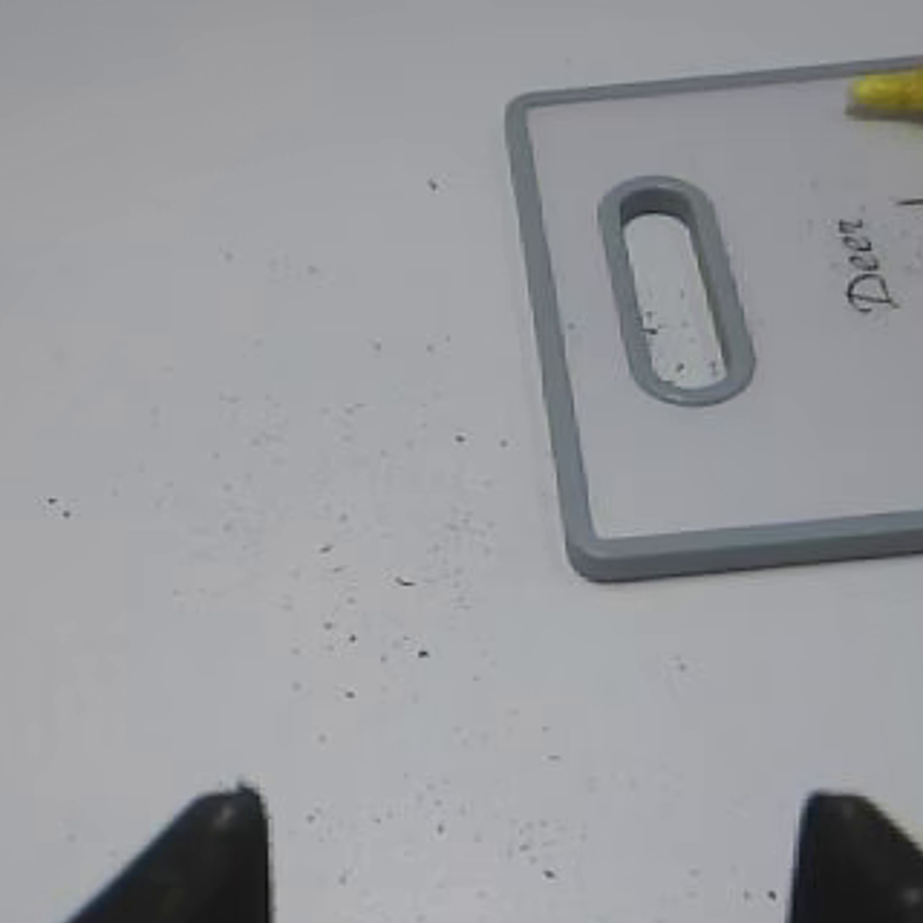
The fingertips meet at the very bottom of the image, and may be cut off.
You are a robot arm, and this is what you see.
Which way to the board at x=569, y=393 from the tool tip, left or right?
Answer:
right
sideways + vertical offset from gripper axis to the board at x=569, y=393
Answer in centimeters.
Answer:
right by 1.6 and down by 4.5
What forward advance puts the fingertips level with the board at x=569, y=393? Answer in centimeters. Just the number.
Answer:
32.9
